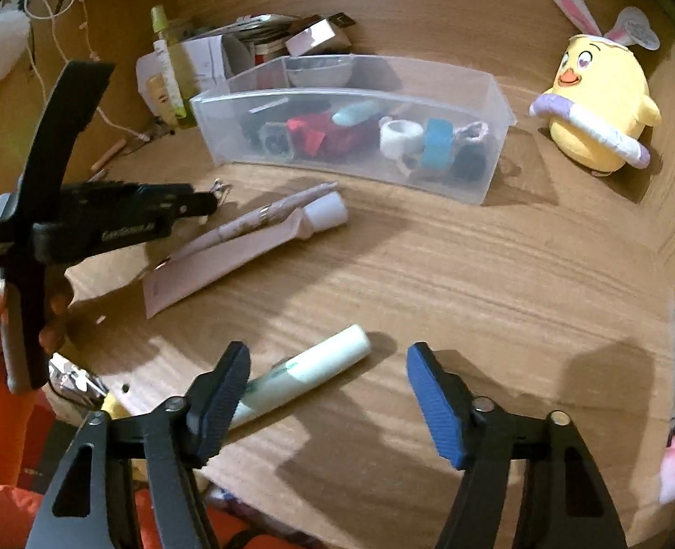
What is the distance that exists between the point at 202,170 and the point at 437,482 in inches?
12.46

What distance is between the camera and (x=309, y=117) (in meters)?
0.185

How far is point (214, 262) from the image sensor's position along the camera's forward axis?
0.525 feet

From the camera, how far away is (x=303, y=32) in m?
0.286

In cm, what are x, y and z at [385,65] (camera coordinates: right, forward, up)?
(5.6, 25.1, 23.2)

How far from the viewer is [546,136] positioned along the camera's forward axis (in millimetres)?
275

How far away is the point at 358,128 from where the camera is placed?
0.180 metres

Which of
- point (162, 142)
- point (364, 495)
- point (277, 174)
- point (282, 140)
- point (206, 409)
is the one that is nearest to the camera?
point (206, 409)

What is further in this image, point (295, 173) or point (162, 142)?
point (162, 142)

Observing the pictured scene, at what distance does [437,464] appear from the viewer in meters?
0.096

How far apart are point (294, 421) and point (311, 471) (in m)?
0.024

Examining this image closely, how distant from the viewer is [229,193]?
22.4cm

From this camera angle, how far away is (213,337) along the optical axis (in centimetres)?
14.2

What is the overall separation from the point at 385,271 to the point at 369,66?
253 millimetres

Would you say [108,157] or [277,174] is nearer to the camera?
[277,174]

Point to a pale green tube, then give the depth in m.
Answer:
[304, 371], 0.112 m

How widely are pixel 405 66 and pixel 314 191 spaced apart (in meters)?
0.197

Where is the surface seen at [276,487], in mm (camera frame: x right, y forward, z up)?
(-25, 94, -90)
